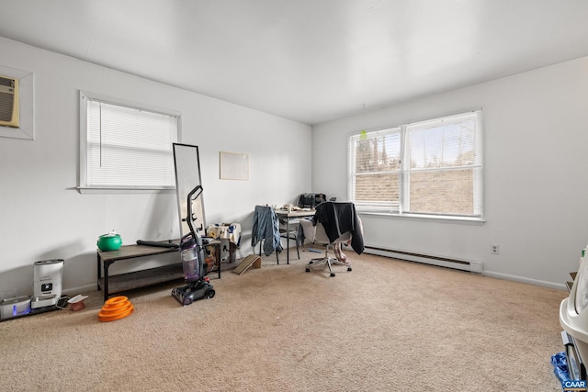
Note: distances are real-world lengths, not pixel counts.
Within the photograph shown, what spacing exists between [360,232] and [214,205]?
229 centimetres

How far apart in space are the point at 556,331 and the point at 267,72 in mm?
3775

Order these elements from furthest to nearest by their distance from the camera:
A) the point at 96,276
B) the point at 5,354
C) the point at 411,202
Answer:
the point at 411,202 → the point at 96,276 → the point at 5,354

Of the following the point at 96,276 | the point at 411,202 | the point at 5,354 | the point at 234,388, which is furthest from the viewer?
the point at 411,202

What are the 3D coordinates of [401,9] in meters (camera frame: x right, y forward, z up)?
(0.88, 1.99, 1.52)

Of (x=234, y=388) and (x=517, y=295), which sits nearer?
(x=234, y=388)

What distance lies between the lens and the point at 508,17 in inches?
82.3

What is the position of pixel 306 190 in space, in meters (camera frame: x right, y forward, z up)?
(0.28, 5.48, 0.12)

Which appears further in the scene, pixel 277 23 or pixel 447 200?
pixel 447 200

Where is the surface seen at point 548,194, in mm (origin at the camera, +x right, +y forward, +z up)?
(3047, 2926, 22)

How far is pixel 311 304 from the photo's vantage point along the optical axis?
8.20ft

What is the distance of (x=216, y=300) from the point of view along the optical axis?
2596 mm

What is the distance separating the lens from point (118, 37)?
236 centimetres

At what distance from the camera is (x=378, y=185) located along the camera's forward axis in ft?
14.9

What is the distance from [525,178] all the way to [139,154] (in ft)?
16.3

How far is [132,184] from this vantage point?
316 cm

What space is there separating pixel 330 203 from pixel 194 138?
7.37 ft

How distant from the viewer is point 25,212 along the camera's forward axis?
247cm

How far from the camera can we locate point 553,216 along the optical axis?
2.89 meters

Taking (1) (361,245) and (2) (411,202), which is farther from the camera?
(2) (411,202)

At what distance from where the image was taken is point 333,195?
17.0ft

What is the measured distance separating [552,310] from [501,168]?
1.74 metres

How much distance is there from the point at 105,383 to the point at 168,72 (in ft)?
10.4
